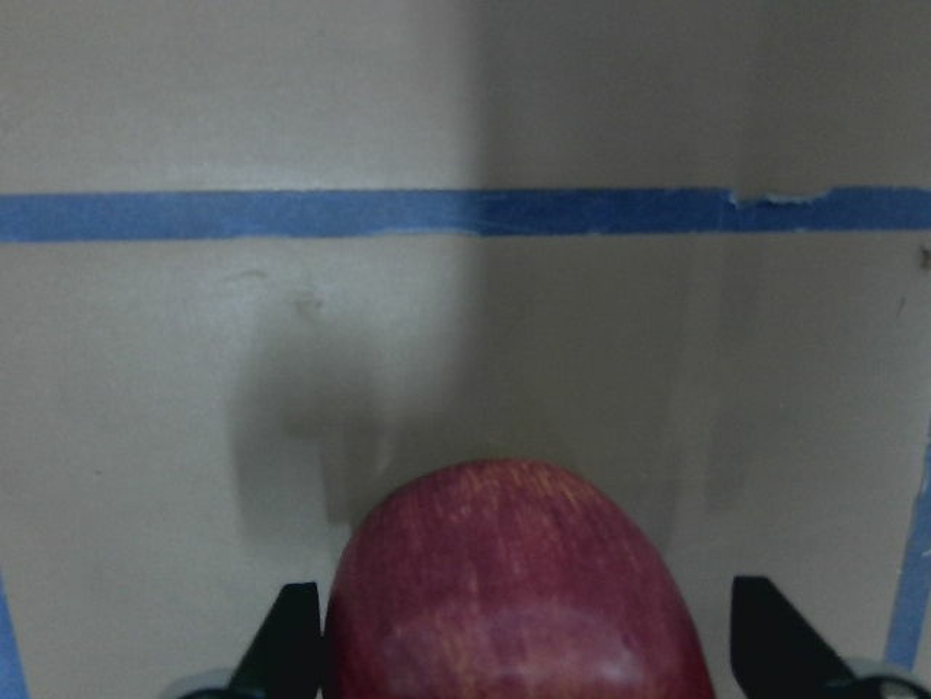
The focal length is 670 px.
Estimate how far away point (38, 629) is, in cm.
16.8
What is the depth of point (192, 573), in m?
0.167
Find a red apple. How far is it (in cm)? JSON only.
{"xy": [496, 581], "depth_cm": 11.1}
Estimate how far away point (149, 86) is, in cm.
13.4
